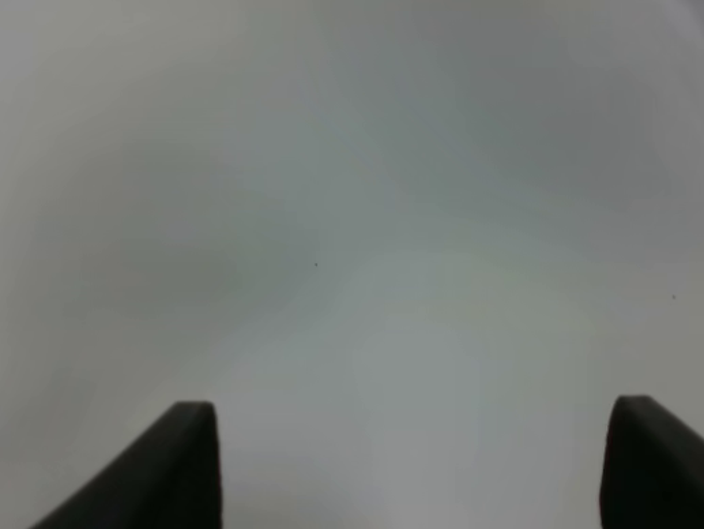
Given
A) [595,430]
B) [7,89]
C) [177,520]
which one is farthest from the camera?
[7,89]

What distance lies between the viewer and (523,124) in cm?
46.2

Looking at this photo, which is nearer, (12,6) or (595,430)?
(595,430)

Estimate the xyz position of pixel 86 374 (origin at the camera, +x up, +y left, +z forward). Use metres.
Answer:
(-0.049, 0.118, 0.378)

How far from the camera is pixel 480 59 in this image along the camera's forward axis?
49.5cm

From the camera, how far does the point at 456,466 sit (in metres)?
0.348

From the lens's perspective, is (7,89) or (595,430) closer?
(595,430)

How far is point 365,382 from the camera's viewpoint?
0.372 m

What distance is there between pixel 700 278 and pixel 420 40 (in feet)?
0.724

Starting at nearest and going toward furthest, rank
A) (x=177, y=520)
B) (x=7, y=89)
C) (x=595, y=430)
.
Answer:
(x=177, y=520)
(x=595, y=430)
(x=7, y=89)

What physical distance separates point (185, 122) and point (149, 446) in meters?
0.382

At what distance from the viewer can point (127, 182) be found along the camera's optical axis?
443 millimetres

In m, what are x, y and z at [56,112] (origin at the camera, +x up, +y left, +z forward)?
(0.085, 0.165, 0.473)

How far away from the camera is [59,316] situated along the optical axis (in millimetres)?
396

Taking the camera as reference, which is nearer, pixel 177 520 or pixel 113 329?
pixel 177 520

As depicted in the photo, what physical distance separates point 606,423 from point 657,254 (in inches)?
3.92

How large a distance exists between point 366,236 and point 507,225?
0.238 feet

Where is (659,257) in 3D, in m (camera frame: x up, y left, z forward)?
(0.004, -0.154, 0.408)

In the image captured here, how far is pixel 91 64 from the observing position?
496 mm

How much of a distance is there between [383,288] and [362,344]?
3.3 cm

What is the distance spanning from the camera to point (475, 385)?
1.212 feet

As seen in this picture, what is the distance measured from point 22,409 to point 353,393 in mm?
143

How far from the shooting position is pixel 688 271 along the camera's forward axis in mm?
402
